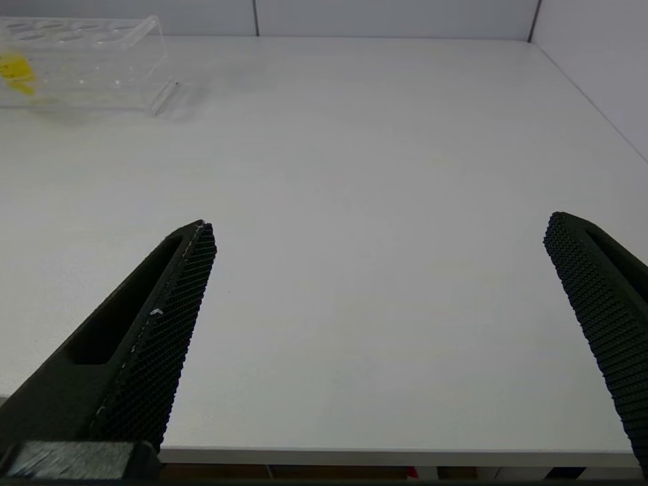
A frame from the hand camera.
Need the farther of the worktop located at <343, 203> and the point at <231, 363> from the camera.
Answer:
the worktop located at <343, 203>
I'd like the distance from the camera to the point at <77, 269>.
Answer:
32.8cm
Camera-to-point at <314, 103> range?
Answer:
52.4cm
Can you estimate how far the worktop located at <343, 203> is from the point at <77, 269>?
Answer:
20.9cm
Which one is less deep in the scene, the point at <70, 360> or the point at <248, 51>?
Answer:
the point at <70, 360>
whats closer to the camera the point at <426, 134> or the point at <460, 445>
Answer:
the point at <460, 445>
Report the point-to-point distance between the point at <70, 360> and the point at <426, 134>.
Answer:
43.7cm
